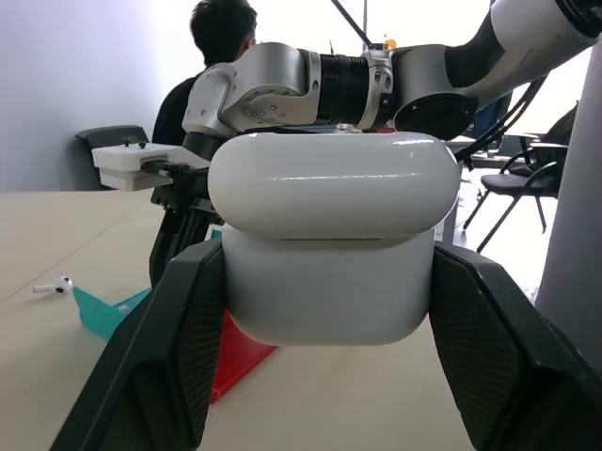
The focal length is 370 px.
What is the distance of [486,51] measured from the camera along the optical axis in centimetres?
28.1

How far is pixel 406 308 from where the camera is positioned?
86 millimetres

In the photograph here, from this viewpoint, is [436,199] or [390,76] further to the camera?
[390,76]

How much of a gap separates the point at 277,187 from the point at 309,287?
1.01 inches

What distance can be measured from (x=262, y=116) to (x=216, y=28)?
2.848ft

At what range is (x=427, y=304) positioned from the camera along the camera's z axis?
8.9cm

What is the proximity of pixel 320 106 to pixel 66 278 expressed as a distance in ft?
1.104

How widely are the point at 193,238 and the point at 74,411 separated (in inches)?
8.21

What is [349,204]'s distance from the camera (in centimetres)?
7.5

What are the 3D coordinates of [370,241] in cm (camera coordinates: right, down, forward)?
(1.6, 0.3, 8.3)

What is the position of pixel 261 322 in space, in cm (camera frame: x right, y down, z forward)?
(-0.9, 2.3, 8.7)

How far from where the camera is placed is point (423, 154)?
0.250 ft

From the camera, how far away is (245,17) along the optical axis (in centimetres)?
103.0

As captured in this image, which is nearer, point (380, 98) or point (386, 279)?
point (386, 279)

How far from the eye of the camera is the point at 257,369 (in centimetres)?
28.3

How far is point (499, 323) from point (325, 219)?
36 mm

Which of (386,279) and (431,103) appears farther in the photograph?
(431,103)

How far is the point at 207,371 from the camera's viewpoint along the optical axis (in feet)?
0.239

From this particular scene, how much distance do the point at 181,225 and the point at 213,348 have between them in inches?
7.63

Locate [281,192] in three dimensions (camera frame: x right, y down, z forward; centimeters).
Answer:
(-0.3, -0.7, 7.4)

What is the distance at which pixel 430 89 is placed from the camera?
0.298 meters
